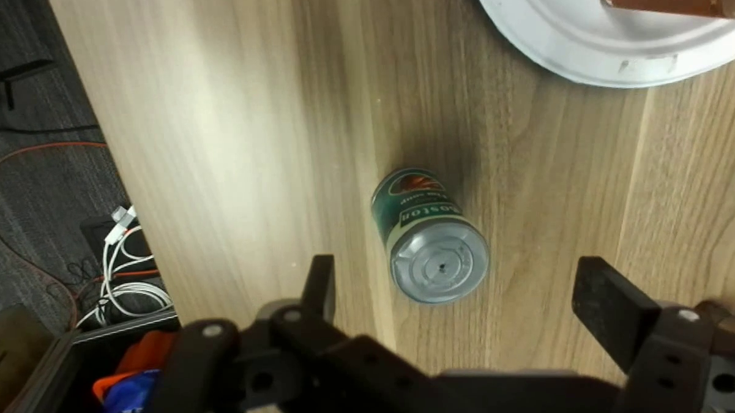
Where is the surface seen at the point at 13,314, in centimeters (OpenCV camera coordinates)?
(-112.3, 34.2, 143.6)

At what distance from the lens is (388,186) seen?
0.785ft

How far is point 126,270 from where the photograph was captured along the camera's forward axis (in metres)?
1.441

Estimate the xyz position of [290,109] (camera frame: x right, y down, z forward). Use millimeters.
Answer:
(-38, -48, 224)

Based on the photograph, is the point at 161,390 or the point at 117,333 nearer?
the point at 161,390

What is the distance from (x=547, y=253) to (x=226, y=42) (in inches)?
8.82

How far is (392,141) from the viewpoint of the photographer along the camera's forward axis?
23.9 centimetres

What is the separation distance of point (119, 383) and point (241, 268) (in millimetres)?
1212

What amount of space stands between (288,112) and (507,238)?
153 mm

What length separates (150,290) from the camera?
1481 millimetres

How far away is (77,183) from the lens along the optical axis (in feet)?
4.261

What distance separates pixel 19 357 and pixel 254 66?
1.627 m

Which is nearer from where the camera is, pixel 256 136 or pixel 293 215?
pixel 256 136

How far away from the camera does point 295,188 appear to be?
0.244 m

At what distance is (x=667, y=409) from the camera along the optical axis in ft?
0.247

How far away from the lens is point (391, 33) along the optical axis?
21.3 cm

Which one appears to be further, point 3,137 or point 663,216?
point 3,137

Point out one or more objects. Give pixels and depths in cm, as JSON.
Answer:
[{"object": "white plate", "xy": [581, 57], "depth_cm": 21.1}, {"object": "wooden table", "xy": [241, 127], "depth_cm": 22.5}, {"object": "can", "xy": [431, 237], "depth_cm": 19.3}]
